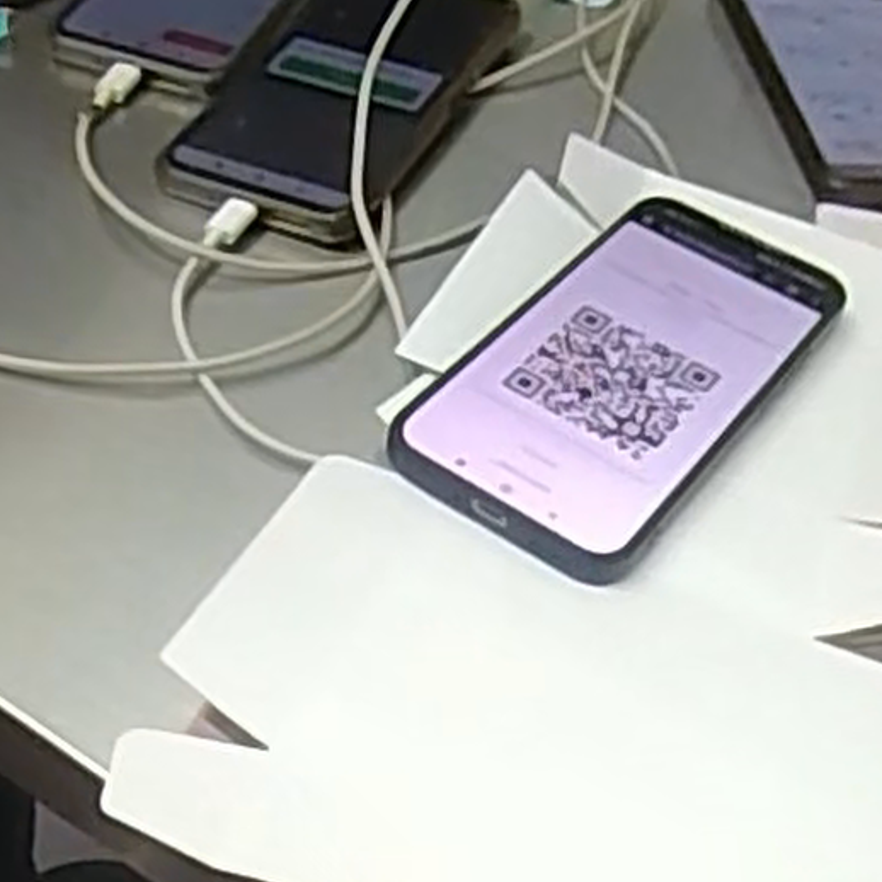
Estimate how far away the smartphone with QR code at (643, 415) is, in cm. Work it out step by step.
Endpoints: (731, 225), (481, 526)
Actual size ≈ 12.0 cm
Apparent size = sqrt((731 - 481)^2 + (526 - 225)^2) = 391 px
Focal length ≈ 1350 px
Distance = focal length * actual size / apparent size = 1350 * 12.0 / 391 = 41.4 cm
